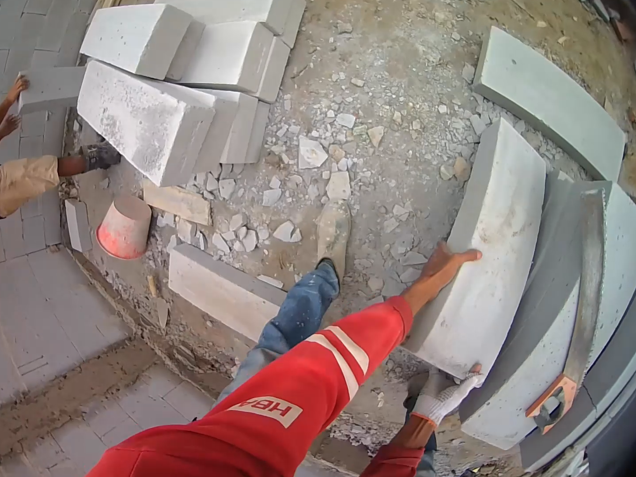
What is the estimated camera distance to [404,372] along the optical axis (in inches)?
35.13

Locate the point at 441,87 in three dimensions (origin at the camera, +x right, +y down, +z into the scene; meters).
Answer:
(0.387, -0.436, 0.656)

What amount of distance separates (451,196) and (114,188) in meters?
1.619

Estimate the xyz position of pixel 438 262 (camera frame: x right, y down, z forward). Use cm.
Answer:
(22.1, 4.5, 46.1)

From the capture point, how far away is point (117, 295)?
1366 mm

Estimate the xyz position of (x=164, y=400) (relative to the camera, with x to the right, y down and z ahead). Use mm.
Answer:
(-694, 796, 970)

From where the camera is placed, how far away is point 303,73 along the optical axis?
0.760 meters

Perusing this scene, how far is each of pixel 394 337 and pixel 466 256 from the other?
0.202 m

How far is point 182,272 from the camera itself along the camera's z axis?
3.278 ft

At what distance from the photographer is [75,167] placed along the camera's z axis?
0.836 metres

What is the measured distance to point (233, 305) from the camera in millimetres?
933

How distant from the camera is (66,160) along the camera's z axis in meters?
0.775

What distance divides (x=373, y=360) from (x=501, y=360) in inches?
13.20

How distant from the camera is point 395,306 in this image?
0.399 meters

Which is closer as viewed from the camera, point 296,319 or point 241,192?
point 296,319

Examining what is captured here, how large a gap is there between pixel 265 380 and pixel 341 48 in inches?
34.53

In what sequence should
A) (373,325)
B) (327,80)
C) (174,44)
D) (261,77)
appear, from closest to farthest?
(373,325) < (174,44) < (261,77) < (327,80)

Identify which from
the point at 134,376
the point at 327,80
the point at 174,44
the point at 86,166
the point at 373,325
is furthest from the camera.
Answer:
the point at 134,376

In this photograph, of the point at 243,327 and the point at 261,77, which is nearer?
the point at 261,77

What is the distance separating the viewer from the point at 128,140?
1.709ft

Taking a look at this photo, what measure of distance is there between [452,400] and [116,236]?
4.252ft

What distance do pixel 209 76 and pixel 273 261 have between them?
25.30 inches

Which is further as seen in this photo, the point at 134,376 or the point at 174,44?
the point at 134,376
